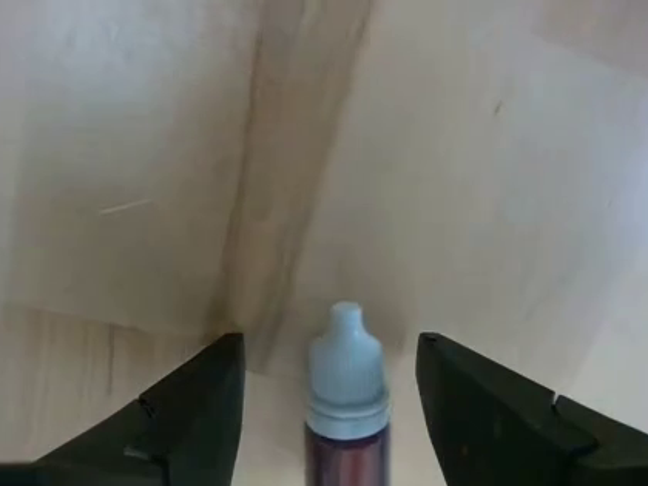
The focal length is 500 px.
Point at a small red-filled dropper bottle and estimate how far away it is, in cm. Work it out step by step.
Pixel: (349, 394)
Edge pixels: (307, 417), (388, 417)
Span in the image = 388 − 307 = 81 px
True span ≈ 1.7 cm
Distance = focal length × true span ÷ span in the image = 500 × 1.7 ÷ 81 = 10.5 cm
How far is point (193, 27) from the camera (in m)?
0.09
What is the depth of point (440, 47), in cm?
9.6
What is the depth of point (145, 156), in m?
0.10
